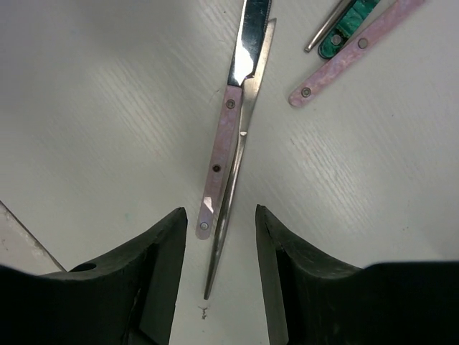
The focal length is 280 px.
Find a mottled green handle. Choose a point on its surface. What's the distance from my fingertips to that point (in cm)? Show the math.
Where the fingertips would meet: at (221, 211), depth: about 14.9 cm
Mottled green handle: at (357, 14), depth: about 17.8 cm
Ahead = object depth - fingertip depth = 17.8 - 14.9 = 2.9 cm
Right of the fingertips: about 8.6 cm
Down from the fingertips: about -12.1 cm
Straight-line distance = sqrt(ahead^2 + right^2 + down^2) = sqrt(2.9^2 + 8.6^2 + (-12.1)^2) = 15.1 cm
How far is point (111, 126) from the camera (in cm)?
20.6
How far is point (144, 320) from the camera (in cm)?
7.3
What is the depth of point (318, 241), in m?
0.225
